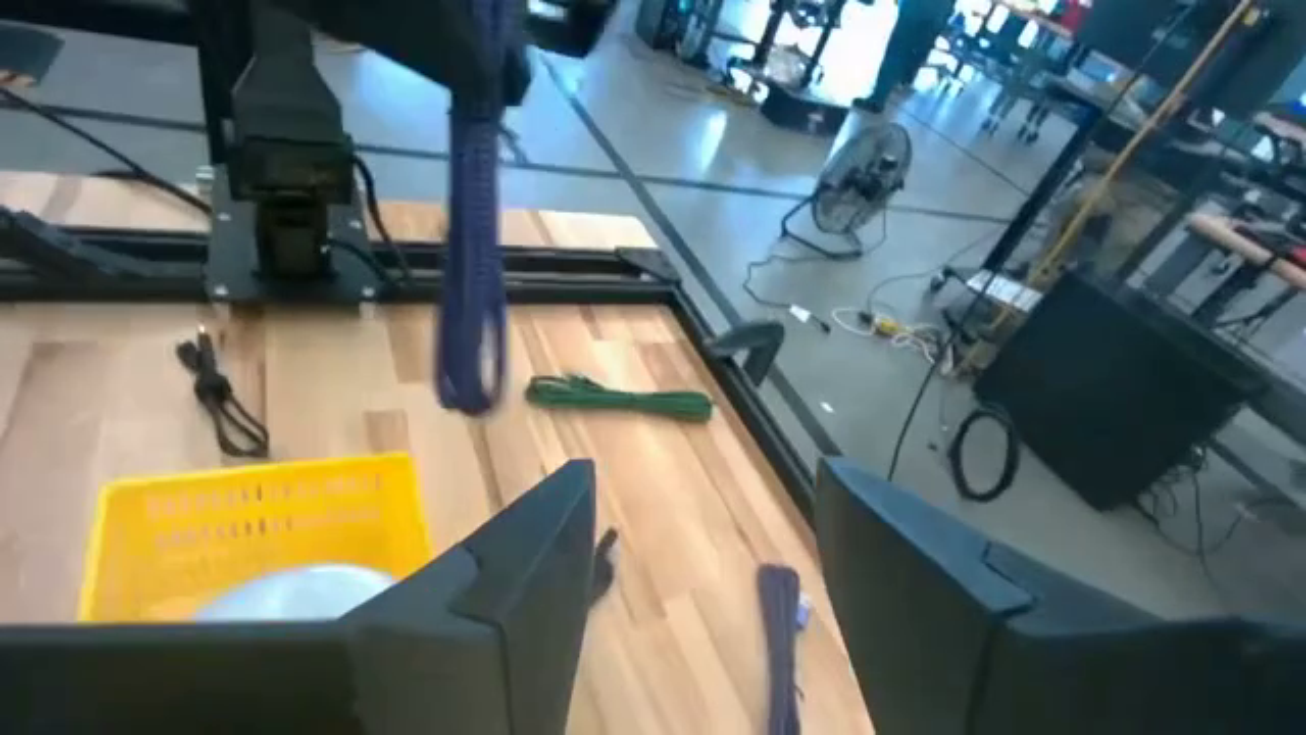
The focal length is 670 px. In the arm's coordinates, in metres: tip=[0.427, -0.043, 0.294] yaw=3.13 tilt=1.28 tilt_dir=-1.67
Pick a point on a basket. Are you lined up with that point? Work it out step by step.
Basket: at (196, 531)
Spot straight below the gripper: below the image
Error right in the image ≈ -0.191 m
Error up in the image ≈ 0.159 m
Image right, in the arm's axes = (cos(yaw), sin(yaw)) = (cos(3.13), sin(3.13)) = (-1.000, 0.012)
Image up, in the arm's axes = (-sin(yaw), cos(yaw)) = (-0.012, -1.000)
Move = error right * image right + error up * image up = -0.191 * (-1.000, 0.012) + 0.159 * (-0.012, -1.000) = (0.189, -0.161) m
Goal = tip + move = (0.427, -0.043) + (0.189, -0.161) = (0.616, -0.204) m
Length of the move = sqrt(0.189^2 + (-0.161)^2) = 0.248 m
Lined up (within 0.02 m)? 0.248 >= 0.02, so no
